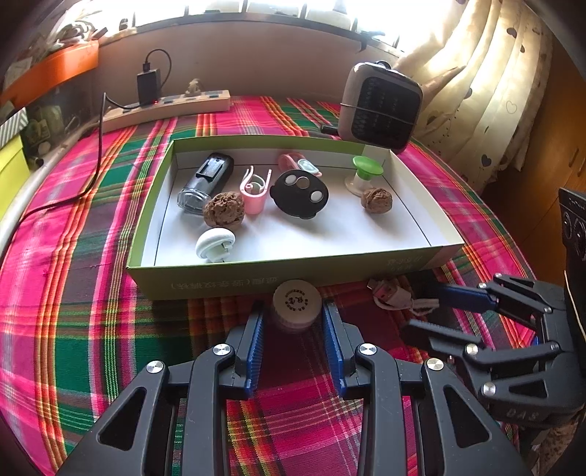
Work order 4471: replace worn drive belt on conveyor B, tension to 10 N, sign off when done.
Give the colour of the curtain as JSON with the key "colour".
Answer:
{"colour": "cream"}
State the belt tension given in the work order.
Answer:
The belt should be tensioned to 10 N.
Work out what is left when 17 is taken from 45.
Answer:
28
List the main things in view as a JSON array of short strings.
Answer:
["robot gripper", "tray", "plaid tablecloth", "power strip", "black plug and cable", "curtain", "round white object", "round brown objects", "pink objects", "grey box-shaped device", "second black robotic device"]
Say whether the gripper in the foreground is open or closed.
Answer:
Open, slightly
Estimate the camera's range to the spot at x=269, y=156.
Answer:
~213 mm
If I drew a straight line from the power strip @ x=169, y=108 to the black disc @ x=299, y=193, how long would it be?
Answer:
~311 mm
